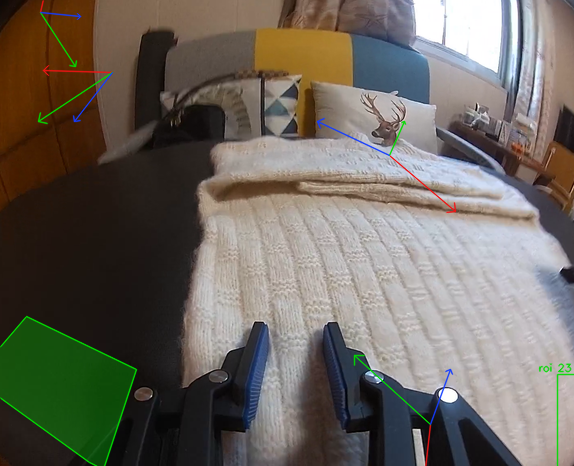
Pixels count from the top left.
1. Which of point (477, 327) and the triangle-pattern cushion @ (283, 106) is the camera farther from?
triangle-pattern cushion @ (283, 106)
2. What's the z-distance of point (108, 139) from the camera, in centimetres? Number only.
112.9
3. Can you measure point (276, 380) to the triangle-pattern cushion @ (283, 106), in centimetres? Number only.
83.5
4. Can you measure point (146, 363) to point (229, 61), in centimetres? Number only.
102.4
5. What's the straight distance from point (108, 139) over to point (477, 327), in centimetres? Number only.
168.5
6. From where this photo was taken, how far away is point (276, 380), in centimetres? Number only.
9.9
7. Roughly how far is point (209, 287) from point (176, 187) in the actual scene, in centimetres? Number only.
18.8
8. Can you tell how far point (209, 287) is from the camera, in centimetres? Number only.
14.2
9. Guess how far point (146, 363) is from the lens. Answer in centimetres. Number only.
10.7
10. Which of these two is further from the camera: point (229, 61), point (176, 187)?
point (229, 61)
